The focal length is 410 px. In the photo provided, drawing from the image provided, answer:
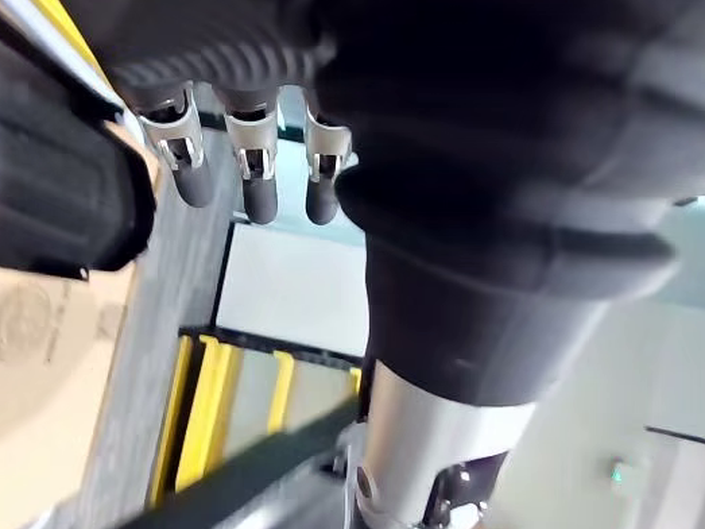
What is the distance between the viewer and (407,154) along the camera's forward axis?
0.203 ft

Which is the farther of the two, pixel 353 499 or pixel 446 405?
pixel 353 499

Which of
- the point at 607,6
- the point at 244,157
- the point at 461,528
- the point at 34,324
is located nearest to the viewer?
the point at 607,6

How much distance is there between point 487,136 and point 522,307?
0.027 metres

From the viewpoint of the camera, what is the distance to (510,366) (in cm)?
7.3

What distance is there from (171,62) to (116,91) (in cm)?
2.9

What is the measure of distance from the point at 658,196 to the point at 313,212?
151mm

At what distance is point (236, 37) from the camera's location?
0.071m

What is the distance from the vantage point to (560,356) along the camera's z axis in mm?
76

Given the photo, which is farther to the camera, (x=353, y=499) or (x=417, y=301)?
(x=353, y=499)

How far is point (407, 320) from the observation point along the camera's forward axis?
7.4 centimetres

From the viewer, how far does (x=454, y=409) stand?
8.0cm

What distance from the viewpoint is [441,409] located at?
8.1cm

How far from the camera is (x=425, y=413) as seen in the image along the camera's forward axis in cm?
8.4

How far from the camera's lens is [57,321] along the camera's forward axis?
0.317 m

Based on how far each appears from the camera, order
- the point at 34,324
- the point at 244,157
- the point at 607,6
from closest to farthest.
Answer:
the point at 607,6
the point at 244,157
the point at 34,324

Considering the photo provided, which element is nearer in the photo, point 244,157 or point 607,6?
point 607,6

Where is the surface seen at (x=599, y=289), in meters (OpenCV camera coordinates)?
(0.039, 0.004, 0.066)

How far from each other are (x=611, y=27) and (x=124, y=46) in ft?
0.263

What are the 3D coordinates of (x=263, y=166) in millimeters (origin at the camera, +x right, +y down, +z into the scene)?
(-38, -42, 175)

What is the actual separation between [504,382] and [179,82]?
9.7cm

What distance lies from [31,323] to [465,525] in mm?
320

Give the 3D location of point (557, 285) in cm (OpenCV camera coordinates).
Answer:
(3.1, 0.3, 6.3)
